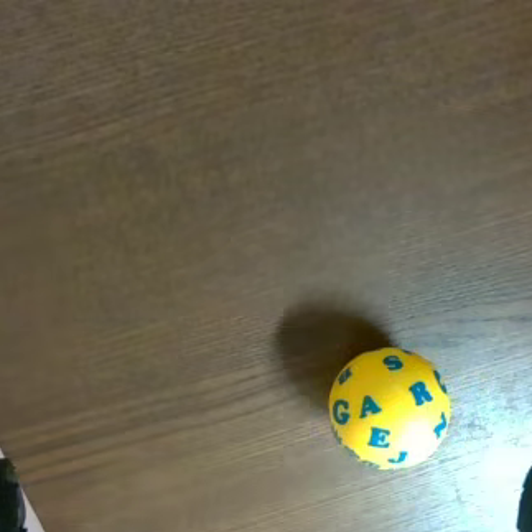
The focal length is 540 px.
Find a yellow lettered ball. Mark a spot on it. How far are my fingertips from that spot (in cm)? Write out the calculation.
Where the fingertips would meet: pixel (277, 490), depth ≈ 9.5 cm
Yellow lettered ball: pixel (391, 409), depth ≈ 26.5 cm
Forward = object depth - fingertip depth = 26.5 - 9.5 = 17.0 cm
Right of the fingertips ≈ 5.6 cm
Down from the fingertips ≈ 2.2 cm
Straight-line distance = √(forward² + right² + down²) = √(17.0² + 5.6² + 2.2²) = 18.0 cm
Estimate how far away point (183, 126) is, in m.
0.293
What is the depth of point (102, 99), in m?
0.286
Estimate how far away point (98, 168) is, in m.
0.291
